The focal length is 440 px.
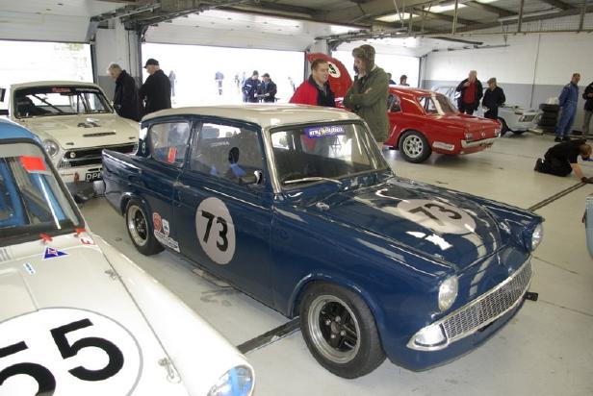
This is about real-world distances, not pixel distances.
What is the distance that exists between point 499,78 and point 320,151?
693 inches

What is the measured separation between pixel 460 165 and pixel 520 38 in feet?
36.3

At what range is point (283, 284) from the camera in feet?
9.39

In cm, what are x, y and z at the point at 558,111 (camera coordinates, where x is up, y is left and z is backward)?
(288, -868, -1466)

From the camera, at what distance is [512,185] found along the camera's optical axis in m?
7.54

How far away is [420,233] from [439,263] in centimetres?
34

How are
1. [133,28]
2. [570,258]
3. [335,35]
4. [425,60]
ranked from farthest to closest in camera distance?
1. [425,60]
2. [335,35]
3. [133,28]
4. [570,258]

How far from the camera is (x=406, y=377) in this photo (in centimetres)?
278

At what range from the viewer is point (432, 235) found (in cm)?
261

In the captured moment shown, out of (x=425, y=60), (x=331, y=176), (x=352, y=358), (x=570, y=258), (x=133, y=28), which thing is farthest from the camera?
(x=425, y=60)

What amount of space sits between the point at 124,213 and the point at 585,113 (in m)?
14.2

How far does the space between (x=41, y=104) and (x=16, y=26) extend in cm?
506

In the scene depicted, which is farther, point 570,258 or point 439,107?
point 439,107

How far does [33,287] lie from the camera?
1.90 meters

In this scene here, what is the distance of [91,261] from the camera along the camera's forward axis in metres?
2.17

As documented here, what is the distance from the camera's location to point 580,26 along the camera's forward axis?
34.2 ft

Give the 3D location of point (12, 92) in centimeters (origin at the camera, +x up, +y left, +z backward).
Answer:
(158, 426, -663)

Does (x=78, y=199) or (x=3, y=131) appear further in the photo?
(x=78, y=199)

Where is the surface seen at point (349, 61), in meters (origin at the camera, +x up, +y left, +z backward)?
(6.05, -2.37, -19.69)

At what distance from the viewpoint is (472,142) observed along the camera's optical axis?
8.72 m

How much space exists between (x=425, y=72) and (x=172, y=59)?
1249 cm

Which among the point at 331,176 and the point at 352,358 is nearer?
the point at 352,358

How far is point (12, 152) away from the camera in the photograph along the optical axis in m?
2.30
